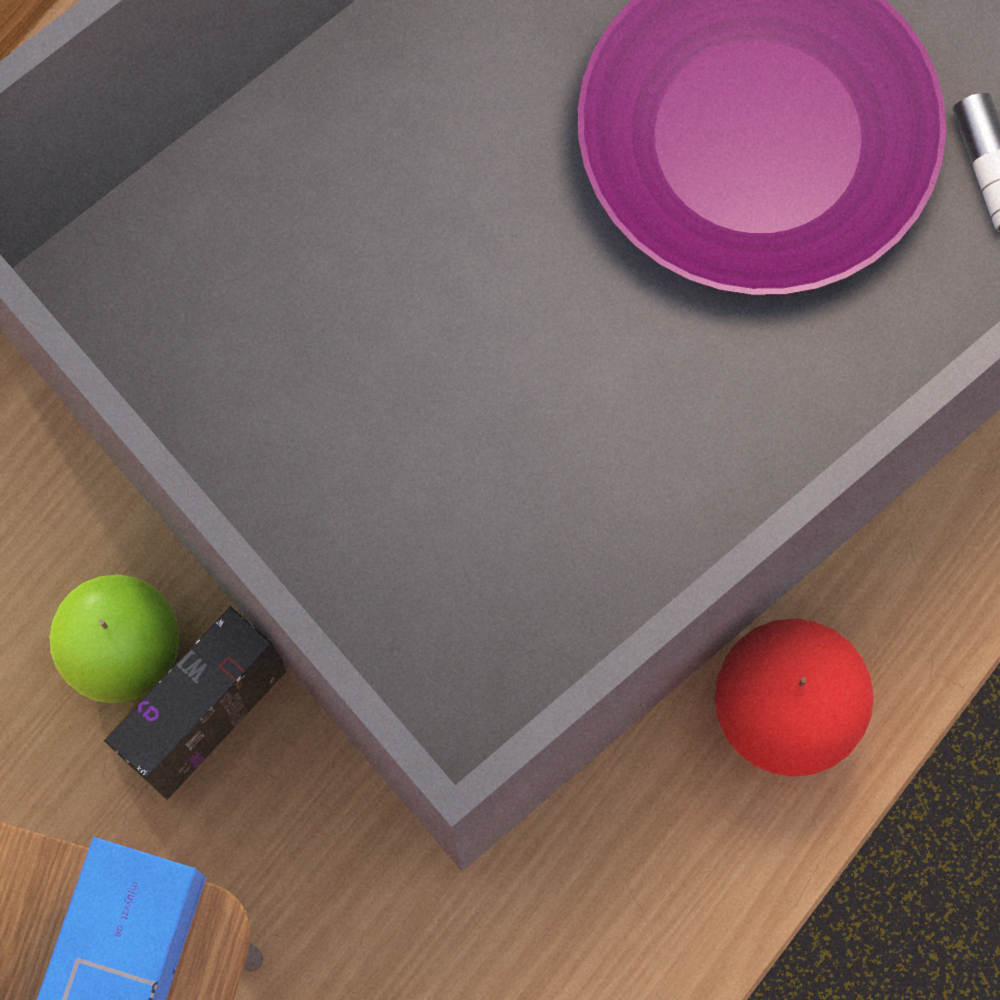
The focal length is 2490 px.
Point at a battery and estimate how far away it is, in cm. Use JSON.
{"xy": [982, 146], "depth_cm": 127.7}
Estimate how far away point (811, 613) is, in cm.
123.8
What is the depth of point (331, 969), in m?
1.196
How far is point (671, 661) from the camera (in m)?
1.127
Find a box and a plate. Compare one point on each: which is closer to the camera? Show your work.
Box: at (197, 703), depth ~ 115.9 cm
Plate: at (762, 136), depth ~ 129.6 cm
Depths: 115.9 < 129.6
Closer to the camera: box
